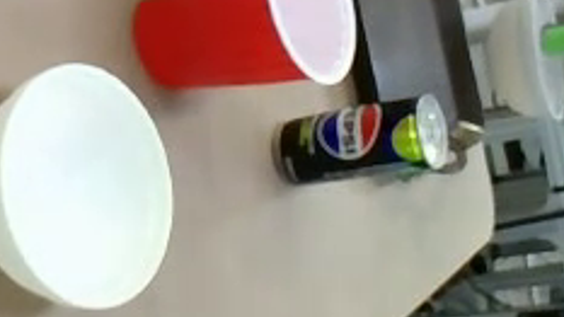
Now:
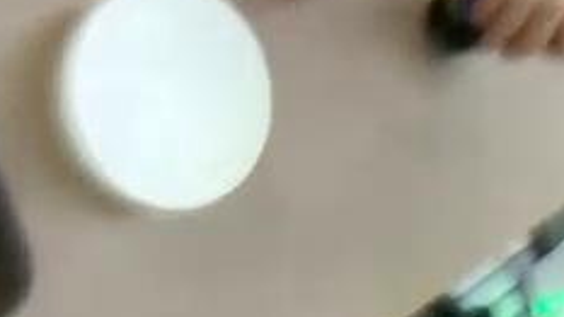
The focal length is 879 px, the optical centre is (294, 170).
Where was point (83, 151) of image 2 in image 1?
[3, 236]
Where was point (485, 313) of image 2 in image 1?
out of view
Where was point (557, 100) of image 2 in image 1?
[376, 239]
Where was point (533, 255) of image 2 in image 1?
out of view
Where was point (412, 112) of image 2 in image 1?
[263, 239]
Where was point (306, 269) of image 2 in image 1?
out of view
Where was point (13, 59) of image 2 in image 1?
out of view
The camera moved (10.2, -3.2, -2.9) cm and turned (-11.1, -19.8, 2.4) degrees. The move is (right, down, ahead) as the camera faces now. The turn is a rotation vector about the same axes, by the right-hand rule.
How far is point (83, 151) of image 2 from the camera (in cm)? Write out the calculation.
In image 1: (3, 236)
Lens distortion: too large to triangulate
Estimated depth: about 38.9 cm
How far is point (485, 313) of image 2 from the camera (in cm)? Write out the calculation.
In image 1: out of view, so can't triangulate
Estimated depth: about 80.9 cm
